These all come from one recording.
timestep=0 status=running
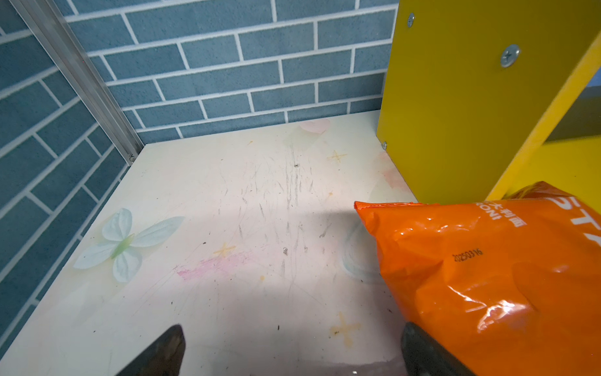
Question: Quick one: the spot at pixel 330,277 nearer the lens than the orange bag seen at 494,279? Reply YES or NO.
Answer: NO.

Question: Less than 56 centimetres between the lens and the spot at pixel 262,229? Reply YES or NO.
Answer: YES.

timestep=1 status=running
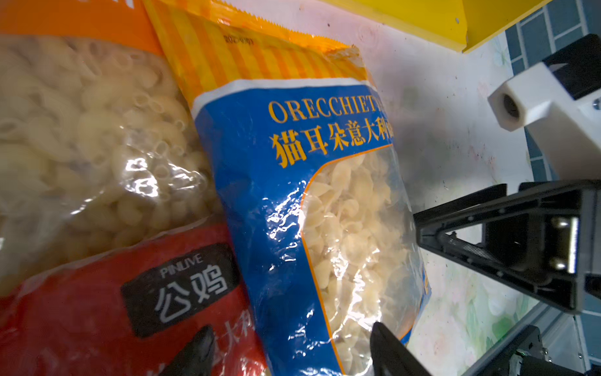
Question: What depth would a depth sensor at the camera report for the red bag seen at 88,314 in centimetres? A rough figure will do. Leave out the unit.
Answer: 8

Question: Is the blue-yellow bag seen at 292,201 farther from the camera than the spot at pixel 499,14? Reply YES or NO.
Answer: NO.

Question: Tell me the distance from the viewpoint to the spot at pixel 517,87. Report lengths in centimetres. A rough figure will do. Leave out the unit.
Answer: 14

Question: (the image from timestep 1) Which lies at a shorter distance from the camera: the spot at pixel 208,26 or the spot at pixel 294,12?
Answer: spot at pixel 208,26

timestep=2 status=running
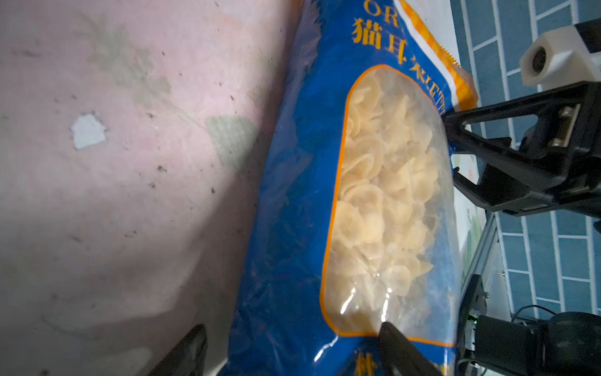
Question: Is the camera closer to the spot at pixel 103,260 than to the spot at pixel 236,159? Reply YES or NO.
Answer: YES.

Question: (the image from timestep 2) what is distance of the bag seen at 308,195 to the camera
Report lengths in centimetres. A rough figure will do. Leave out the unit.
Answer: 9

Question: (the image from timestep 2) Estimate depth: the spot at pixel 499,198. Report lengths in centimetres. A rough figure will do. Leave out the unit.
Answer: 17

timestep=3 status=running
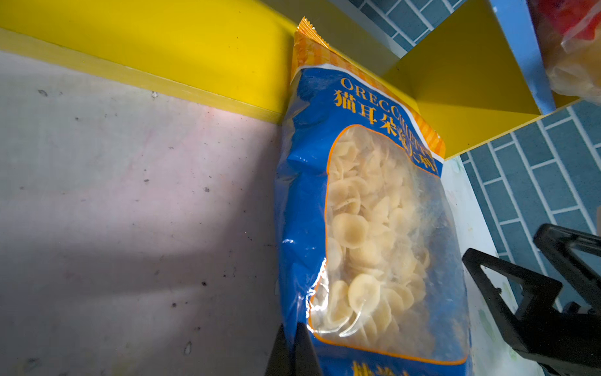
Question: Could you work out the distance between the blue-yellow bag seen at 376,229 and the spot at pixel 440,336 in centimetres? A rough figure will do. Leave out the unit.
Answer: 7

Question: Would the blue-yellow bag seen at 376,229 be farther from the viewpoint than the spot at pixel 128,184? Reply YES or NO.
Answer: YES.

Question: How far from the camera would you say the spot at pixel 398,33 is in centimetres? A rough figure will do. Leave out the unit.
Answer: 53

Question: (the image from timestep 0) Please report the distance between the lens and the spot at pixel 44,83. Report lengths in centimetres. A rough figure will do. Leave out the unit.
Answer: 30

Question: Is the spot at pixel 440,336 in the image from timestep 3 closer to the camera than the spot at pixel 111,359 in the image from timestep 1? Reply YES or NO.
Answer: NO.

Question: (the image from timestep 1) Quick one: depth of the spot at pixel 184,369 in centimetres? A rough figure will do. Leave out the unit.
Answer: 6

